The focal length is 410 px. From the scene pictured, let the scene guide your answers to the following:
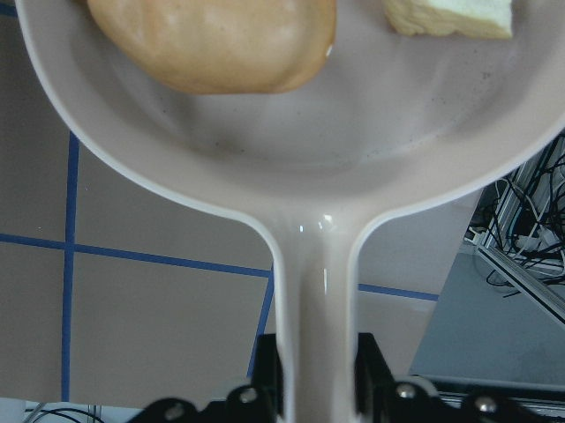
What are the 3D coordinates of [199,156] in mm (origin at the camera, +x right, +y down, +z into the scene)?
(-42, -27, 202)

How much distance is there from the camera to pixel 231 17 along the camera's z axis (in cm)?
19.8

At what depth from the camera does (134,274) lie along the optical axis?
0.505 metres

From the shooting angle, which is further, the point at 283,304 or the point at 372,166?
the point at 372,166

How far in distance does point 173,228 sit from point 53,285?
168 mm

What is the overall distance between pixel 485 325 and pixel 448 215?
1.388 metres

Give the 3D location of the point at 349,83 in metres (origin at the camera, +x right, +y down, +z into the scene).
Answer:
(0.034, -0.067, 0.215)

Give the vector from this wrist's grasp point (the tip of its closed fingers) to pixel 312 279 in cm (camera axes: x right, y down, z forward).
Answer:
(-0.1, -3.1, -0.3)

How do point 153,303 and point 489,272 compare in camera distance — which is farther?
point 489,272

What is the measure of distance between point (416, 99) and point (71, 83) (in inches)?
6.29

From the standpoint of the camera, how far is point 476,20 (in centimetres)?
18.7

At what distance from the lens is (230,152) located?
211 millimetres

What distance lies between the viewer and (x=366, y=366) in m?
0.132

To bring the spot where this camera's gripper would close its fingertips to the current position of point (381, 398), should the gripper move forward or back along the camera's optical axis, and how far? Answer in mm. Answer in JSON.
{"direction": "back", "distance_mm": 45}

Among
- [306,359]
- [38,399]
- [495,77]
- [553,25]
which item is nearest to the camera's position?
[306,359]

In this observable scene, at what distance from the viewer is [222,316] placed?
543 mm

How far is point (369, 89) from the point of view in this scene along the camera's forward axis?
0.215 m

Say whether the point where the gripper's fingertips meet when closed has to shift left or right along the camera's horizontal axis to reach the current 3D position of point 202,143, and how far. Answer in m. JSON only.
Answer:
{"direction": "left", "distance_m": 0.053}

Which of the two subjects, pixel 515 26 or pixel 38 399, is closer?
pixel 515 26

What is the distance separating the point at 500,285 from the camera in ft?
5.240

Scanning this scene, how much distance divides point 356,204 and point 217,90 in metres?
0.096

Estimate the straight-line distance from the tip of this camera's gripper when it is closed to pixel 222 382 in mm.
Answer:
472

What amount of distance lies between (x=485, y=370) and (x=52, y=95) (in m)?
2.005

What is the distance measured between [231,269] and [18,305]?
26.6cm

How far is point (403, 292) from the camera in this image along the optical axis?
54.8 centimetres

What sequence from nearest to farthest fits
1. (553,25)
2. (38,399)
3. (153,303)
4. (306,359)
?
(306,359), (553,25), (153,303), (38,399)

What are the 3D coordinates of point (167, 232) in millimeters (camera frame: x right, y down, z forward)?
(-139, 24, 486)
